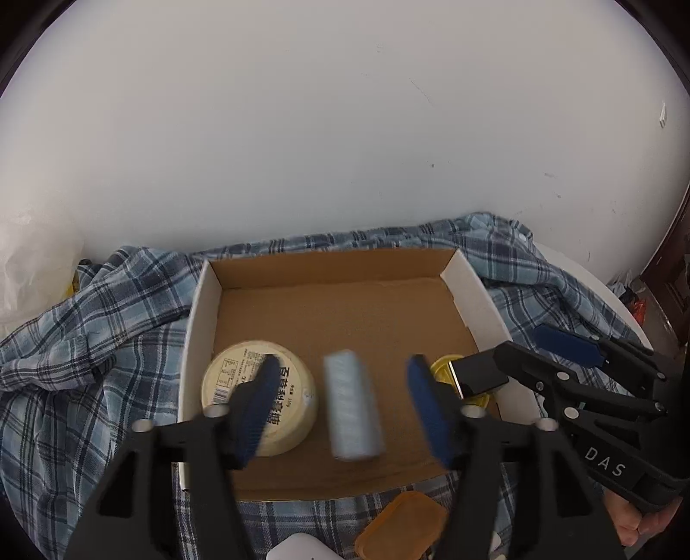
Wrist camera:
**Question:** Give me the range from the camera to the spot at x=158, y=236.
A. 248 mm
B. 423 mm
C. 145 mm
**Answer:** A. 248 mm

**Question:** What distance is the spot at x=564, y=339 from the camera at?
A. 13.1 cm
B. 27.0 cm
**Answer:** A. 13.1 cm

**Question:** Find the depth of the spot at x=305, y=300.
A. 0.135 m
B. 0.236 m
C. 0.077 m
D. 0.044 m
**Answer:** B. 0.236 m

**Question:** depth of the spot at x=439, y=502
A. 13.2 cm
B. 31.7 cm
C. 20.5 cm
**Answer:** A. 13.2 cm

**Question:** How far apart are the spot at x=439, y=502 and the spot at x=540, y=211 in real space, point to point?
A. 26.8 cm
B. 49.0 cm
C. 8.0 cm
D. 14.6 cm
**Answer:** B. 49.0 cm

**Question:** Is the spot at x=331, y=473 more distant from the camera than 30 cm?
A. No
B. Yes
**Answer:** A. No

